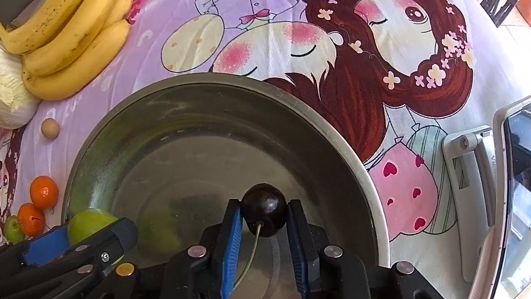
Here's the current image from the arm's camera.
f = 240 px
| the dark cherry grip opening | 1 inch |
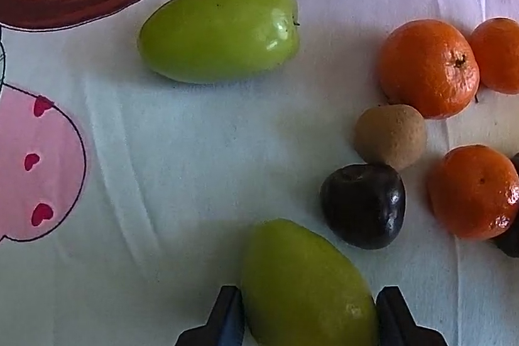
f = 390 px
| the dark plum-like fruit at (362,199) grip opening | 1 inch |
